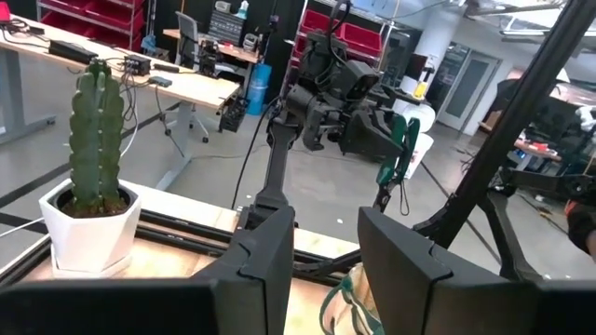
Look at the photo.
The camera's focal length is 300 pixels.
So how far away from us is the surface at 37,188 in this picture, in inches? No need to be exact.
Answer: The estimated depth of the surface at 37,188 from the camera is 73 in.
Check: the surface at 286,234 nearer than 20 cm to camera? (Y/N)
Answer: Y
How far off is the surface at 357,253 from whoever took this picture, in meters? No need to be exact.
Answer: The surface at 357,253 lies at roughly 0.65 m from the camera.
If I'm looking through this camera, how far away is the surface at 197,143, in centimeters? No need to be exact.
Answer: From the lens, the surface at 197,143 is about 299 cm away.
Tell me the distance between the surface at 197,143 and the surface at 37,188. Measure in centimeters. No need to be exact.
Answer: Between the surface at 197,143 and the surface at 37,188, the distance is 134 cm.
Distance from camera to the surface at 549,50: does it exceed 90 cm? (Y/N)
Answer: N
